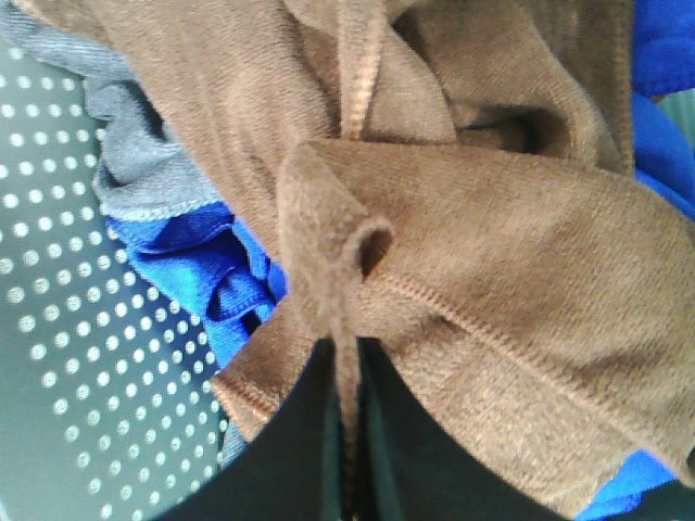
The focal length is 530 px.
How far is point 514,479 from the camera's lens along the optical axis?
0.154m

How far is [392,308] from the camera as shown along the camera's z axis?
0.166 metres

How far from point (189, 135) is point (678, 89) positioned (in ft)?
0.555

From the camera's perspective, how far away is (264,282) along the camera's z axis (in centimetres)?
24.8

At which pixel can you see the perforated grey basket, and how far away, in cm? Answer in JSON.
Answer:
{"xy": [77, 357], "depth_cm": 20.3}

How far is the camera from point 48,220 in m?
0.204

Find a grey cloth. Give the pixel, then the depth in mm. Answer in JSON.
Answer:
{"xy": [142, 163], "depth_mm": 215}

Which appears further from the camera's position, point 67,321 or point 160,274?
point 160,274

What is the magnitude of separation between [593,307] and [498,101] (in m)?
0.066

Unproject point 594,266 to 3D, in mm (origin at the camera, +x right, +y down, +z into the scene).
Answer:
(67, 8, 145)

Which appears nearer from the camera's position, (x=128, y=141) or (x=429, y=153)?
(x=429, y=153)

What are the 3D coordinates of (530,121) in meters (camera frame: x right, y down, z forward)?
(0.057, -0.036, 0.167)

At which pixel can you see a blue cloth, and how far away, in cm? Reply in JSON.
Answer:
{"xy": [206, 255], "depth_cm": 24.4}

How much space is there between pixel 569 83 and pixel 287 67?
0.086 meters

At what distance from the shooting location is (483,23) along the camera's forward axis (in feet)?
0.536

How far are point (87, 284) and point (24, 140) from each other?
0.059 m

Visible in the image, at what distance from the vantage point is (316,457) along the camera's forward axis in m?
0.073

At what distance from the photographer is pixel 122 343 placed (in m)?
0.222

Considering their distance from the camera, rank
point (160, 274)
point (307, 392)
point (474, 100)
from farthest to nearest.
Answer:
1. point (160, 274)
2. point (474, 100)
3. point (307, 392)

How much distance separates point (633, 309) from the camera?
14.1cm
